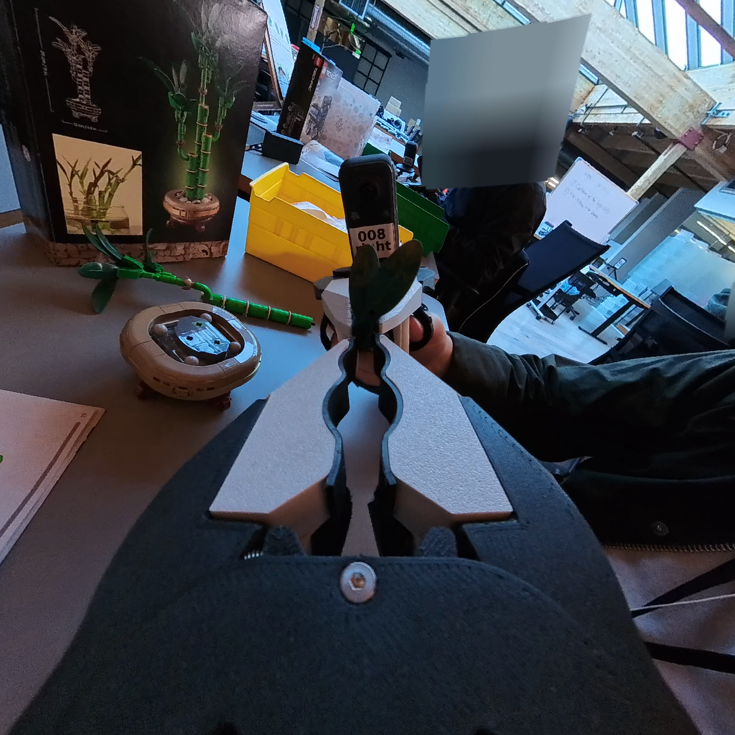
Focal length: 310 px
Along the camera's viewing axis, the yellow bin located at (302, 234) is 18.1 inches out.
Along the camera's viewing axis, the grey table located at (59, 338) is 10.1 inches out.
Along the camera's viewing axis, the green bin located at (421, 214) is 31.7 inches out.
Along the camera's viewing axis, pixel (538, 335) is 138.0 inches out.
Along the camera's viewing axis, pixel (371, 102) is 49.9 inches out.
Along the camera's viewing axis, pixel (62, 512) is 7.3 inches out.
